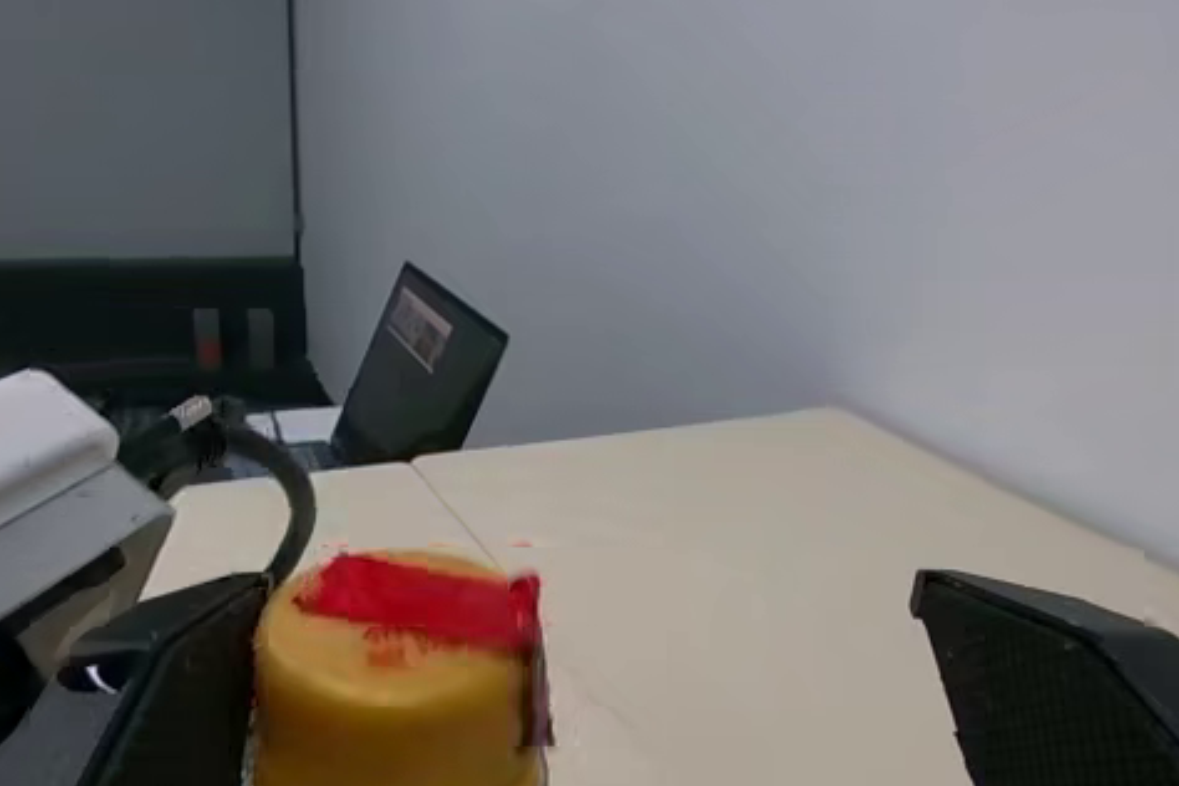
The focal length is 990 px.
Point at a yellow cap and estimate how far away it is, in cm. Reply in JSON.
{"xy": [399, 774], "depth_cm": 8.6}
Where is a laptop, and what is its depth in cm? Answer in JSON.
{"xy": [434, 356], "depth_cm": 92.3}
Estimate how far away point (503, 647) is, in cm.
9.2
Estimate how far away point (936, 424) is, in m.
0.773
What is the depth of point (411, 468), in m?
0.732
